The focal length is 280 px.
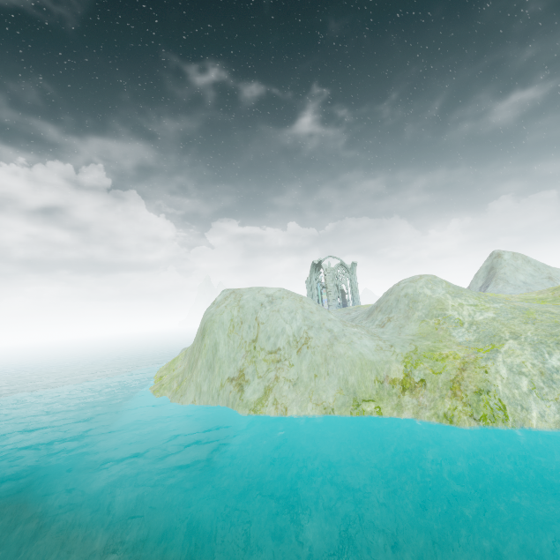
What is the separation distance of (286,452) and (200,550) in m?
5.19

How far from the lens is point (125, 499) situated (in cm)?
1524

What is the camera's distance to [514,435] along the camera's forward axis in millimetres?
12202

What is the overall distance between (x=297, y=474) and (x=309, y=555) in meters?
2.86

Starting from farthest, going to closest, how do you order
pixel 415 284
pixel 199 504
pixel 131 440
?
pixel 415 284 > pixel 131 440 > pixel 199 504

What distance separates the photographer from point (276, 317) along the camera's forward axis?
2182cm

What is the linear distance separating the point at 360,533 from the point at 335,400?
615 cm

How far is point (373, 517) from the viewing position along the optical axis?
448 inches

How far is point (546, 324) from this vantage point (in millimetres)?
16263

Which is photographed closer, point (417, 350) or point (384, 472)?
point (384, 472)

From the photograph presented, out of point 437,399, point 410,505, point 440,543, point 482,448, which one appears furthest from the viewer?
point 437,399

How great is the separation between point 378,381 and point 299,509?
7.74 meters

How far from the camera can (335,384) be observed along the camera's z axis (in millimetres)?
17293

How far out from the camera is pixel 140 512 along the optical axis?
47.3 ft

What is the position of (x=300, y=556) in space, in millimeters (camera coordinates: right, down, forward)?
(784, 10711, 10851)

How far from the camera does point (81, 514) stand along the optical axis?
15.5 meters

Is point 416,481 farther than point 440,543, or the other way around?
point 416,481

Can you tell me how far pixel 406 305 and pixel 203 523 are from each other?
1906 cm

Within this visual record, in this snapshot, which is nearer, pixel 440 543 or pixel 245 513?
pixel 440 543

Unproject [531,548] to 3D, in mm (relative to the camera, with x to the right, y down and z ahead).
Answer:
(8380, 9000, 9372)

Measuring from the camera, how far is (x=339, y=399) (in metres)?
16.6

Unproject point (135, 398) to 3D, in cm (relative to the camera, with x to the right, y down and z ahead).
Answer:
(-1373, 1132, 2680)

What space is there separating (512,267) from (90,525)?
7094 centimetres
